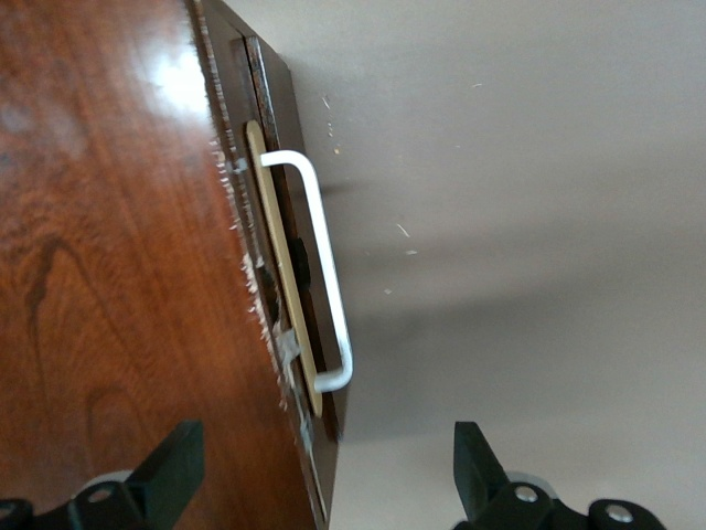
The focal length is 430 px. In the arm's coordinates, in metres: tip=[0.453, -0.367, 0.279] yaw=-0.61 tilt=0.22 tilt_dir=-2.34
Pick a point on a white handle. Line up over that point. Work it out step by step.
White handle: at (327, 381)
Where the gripper would land: (355, 246)
Gap right in the picture: about -0.014 m
Gap up in the picture: about -0.050 m
Picture right, in the arm's axes = (cos(yaw), sin(yaw)) = (cos(-0.61), sin(-0.61)) = (0.820, -0.573)
Picture up, in the arm's axes = (-sin(yaw), cos(yaw)) = (0.573, 0.820)
Move = gap right * picture right + gap up * picture up = -0.014 * (0.820, -0.573) + (-0.050) * (0.573, 0.820) = (-0.040, -0.033) m
Target = tip + move = (0.453, -0.367) + (-0.040, -0.033) = (0.413, -0.400) m
Distance to move = sqrt((-0.040)^2 + (-0.033)^2) = 0.052 m
Lined up before moving (within 0.02 m)? 0.052 >= 0.02, so no
